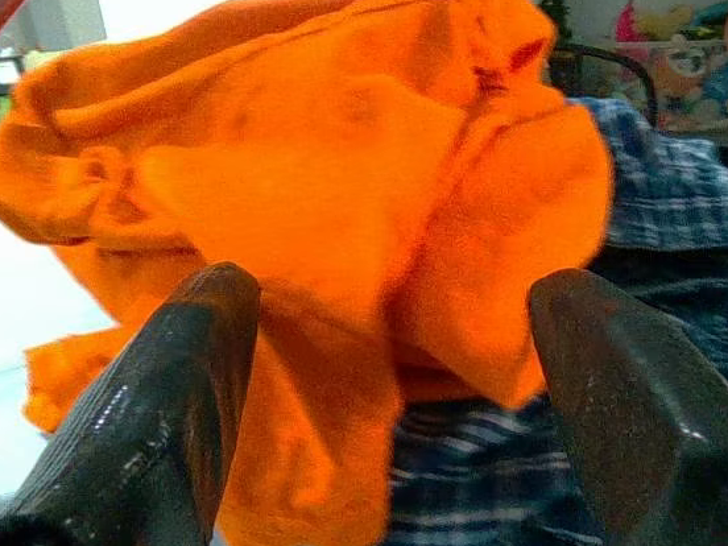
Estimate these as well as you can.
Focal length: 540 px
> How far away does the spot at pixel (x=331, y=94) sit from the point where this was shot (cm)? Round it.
Around 13 centimetres.
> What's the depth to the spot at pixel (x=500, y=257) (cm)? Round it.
Around 12 centimetres.
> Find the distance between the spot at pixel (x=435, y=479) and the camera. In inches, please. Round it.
Around 6 inches.
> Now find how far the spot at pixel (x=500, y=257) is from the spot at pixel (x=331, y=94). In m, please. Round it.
Around 0.06 metres.
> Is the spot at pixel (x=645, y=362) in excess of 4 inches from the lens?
No.
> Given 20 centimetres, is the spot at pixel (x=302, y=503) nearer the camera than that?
Yes.
